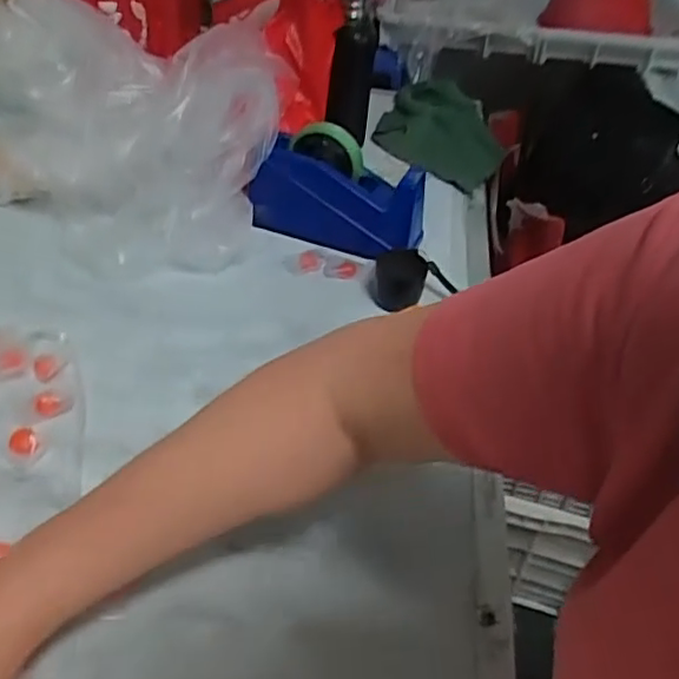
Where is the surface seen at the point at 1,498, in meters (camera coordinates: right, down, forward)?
(-0.254, 0.119, 0.514)

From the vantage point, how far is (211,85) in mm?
698

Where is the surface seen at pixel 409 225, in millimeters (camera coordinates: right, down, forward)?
(78, -127, 762)

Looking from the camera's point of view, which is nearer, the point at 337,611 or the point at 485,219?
the point at 337,611

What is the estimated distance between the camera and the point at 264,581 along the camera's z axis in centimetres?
47.6

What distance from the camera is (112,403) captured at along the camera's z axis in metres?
0.59

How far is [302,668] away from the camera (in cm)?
42.8

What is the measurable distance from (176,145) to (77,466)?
0.34 m

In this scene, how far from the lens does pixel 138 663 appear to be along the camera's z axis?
42.3 cm

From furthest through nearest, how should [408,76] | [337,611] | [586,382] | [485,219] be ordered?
[408,76], [485,219], [337,611], [586,382]

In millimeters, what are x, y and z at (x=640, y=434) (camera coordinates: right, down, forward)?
(109, 34, 247)

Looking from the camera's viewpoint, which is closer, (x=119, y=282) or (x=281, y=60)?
(x=119, y=282)

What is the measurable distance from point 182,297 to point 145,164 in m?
0.14

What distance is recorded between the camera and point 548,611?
1143 millimetres

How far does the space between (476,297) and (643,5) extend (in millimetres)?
1295

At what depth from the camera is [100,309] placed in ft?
2.27

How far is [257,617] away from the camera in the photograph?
1.487 ft

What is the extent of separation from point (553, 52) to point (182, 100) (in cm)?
80.3

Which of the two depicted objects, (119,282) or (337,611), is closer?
(337,611)

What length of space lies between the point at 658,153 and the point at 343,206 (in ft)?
1.33

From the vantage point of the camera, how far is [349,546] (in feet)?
1.64

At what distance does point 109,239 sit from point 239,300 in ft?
0.52

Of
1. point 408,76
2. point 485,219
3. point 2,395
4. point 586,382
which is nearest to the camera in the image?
point 586,382
